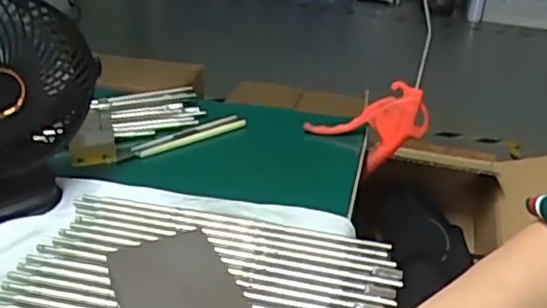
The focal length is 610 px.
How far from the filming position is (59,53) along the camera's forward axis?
529 mm

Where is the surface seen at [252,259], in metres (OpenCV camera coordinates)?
(-0.015, 0.079, 0.454)

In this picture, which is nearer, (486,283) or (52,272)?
(486,283)

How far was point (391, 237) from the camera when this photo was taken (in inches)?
33.13

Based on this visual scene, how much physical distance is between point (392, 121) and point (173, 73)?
1174 mm

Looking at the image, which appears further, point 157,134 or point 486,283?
point 157,134

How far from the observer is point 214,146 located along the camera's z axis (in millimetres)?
656

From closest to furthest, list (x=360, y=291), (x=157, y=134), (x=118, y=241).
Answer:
(x=360, y=291), (x=118, y=241), (x=157, y=134)

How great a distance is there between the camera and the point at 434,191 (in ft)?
2.906

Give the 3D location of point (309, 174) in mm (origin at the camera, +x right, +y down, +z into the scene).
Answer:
(41, 24, 689)

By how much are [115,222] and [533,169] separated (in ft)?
1.795

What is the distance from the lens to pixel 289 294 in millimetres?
424

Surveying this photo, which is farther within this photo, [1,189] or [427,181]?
[427,181]

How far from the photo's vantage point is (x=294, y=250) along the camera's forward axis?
18.37 inches

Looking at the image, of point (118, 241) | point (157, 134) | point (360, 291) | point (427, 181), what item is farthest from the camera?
point (427, 181)

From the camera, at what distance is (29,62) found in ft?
1.630

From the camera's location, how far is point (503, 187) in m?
0.778

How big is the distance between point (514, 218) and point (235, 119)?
396 mm

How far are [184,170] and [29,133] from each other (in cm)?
15.4

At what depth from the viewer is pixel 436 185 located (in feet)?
2.860

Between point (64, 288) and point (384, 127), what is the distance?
1.137 ft

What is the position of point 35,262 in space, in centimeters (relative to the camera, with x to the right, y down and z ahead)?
(-17.6, 8.0, 45.8)

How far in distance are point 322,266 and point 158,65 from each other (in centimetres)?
134.0
